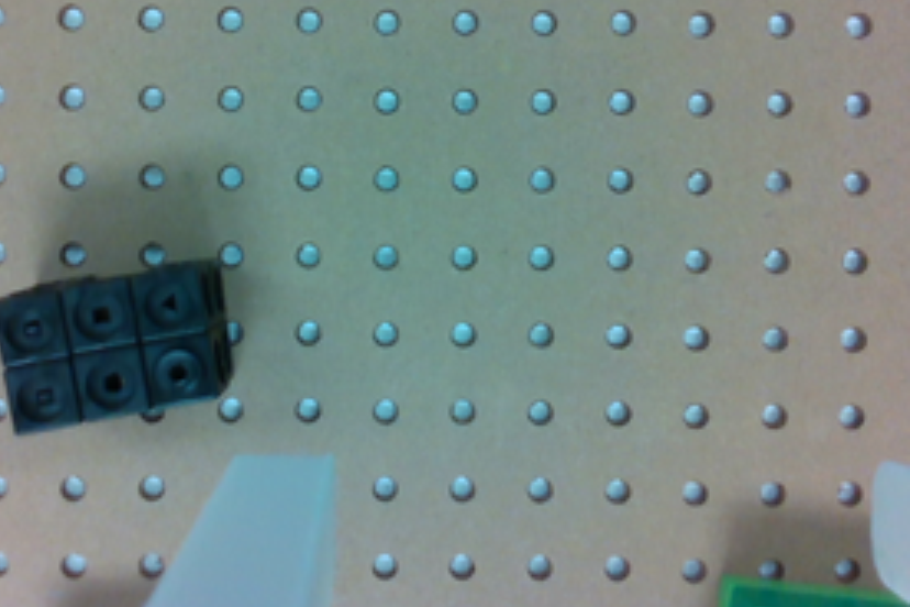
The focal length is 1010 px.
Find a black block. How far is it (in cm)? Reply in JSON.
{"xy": [44, 400], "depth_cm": 29.1}
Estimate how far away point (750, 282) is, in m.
0.330
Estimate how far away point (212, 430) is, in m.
0.331
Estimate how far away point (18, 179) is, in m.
0.327
